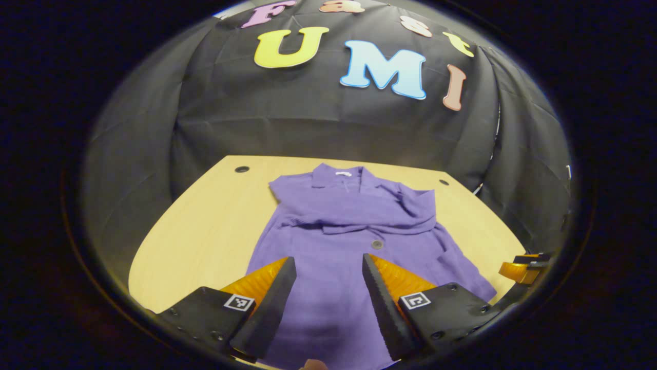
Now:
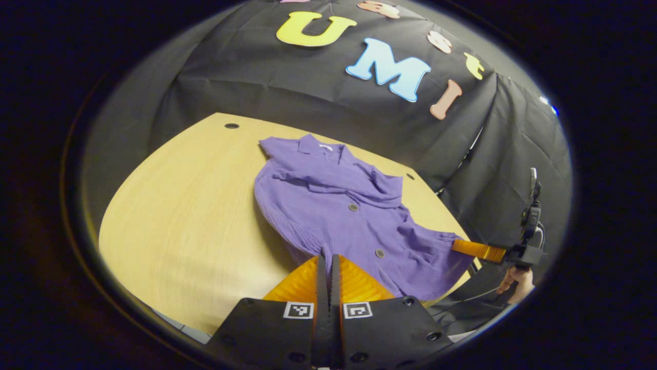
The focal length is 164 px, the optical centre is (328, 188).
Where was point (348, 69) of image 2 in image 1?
[342, 80]
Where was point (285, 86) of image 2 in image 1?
[284, 115]
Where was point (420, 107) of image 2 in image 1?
[432, 103]
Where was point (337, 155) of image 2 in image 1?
[357, 180]
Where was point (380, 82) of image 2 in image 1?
[380, 86]
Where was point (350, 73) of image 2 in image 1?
[346, 84]
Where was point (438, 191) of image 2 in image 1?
[476, 189]
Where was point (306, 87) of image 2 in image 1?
[306, 112]
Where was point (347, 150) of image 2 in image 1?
[367, 172]
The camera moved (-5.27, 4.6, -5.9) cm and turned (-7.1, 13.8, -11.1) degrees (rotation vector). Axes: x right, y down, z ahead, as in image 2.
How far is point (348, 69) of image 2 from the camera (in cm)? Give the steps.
Match in image 1: (342, 80)
Lens distortion: too large to triangulate
Depth ≈ 49.5 cm
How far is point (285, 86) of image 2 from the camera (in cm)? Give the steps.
Match in image 1: (284, 115)
Lens distortion: too large to triangulate
Depth ≈ 55.9 cm
